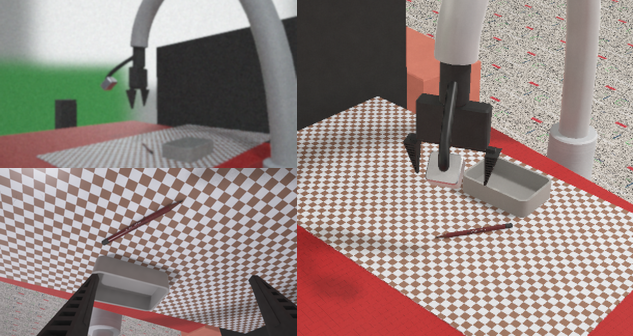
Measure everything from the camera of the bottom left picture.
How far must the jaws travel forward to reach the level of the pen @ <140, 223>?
108 millimeters.

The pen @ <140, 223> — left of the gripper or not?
Yes.

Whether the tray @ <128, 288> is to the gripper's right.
No.

